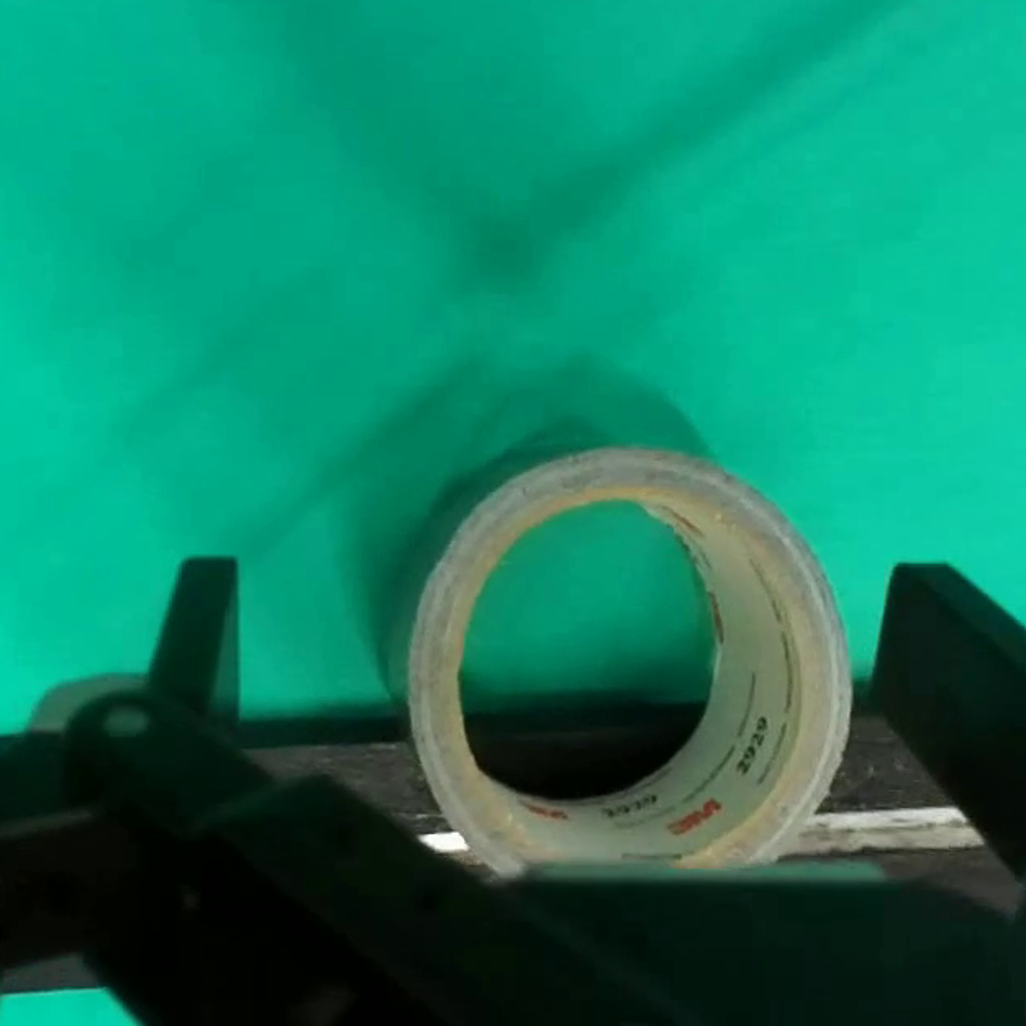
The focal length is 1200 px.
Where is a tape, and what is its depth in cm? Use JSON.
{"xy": [730, 799], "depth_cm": 26.5}
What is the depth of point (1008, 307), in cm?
29.6
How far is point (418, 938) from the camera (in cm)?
8.1
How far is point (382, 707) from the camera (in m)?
0.314
